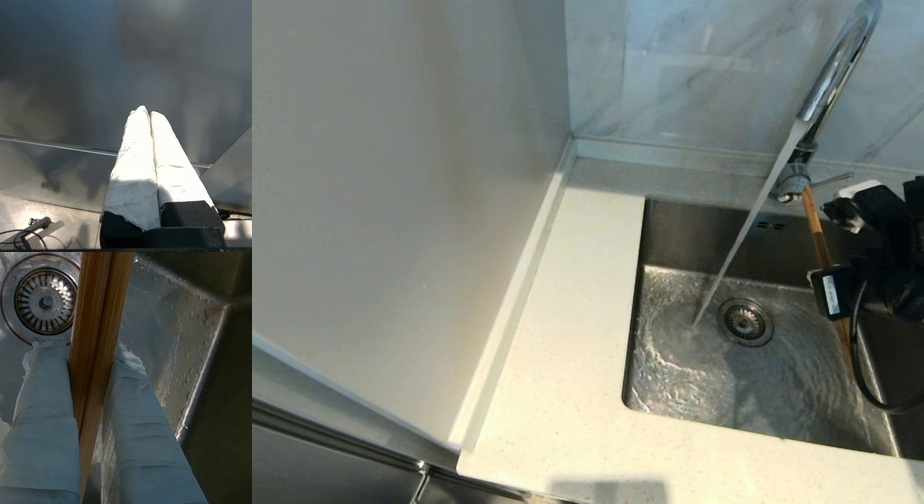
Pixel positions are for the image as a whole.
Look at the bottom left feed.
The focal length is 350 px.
1. i need the depth for the drain located at <46, 302>
A: 105.9 centimetres
B: 42.5 centimetres
C: 67.1 centimetres
B
2. Order pixel <183, 411> and pixel <51, 302> by distance to the camera: which is closest?
A: pixel <51, 302>
B: pixel <183, 411>
A
3. Give the depth of pixel <174, 283> relative to the camera.
A: 50.1 centimetres
B: 77.9 centimetres
A
4. Tell me the distance between the camera and pixel <141, 348>.
A: 47.9 centimetres
B: 207.8 centimetres
C: 78.2 centimetres
D: 127.5 centimetres
A
5. Please compute the straight-line distance between pixel <51, 302> and the drain located at <46, 302>.
0.7 centimetres
6. depth from camera for pixel <235, 489>
A: 40.4 centimetres
B: 80.8 centimetres
A
7. depth of pixel <199, 332>
A: 33.6 centimetres
B: 51.9 centimetres
B
8. Work out how far pixel <128, 325> is from the camera's viewpoint.
A: 47.3 centimetres
B: 168.3 centimetres
C: 89.2 centimetres
D: 317.5 centimetres
A
